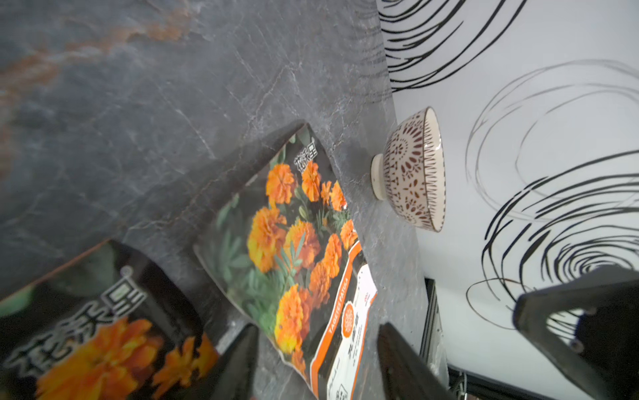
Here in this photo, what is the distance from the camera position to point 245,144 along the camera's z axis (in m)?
0.114

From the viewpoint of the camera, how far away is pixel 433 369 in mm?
410

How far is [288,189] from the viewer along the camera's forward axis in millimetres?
128

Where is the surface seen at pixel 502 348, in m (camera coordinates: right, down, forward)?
(0.396, 0.292, 0.477)

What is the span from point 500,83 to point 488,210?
0.597 feet

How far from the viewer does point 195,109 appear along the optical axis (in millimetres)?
94

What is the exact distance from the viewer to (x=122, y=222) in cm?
7.4

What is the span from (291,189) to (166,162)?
0.063 meters

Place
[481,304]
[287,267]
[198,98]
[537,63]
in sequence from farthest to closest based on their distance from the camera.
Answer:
1. [481,304]
2. [537,63]
3. [287,267]
4. [198,98]

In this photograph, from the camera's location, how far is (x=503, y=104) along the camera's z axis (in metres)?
0.305

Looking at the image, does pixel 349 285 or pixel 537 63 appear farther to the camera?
pixel 537 63

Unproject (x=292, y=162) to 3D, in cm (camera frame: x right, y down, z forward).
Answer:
(-1.5, -2.2, 13.4)

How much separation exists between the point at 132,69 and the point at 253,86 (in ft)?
0.175

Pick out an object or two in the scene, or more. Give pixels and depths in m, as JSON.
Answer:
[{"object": "brown-and-cream patterned bowl", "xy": [411, 169], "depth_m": 0.185}]

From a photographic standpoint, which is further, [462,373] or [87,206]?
[462,373]

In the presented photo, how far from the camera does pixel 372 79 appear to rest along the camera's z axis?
257 millimetres

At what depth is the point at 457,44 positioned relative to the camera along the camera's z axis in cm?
30.3

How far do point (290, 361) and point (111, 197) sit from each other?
0.348 ft
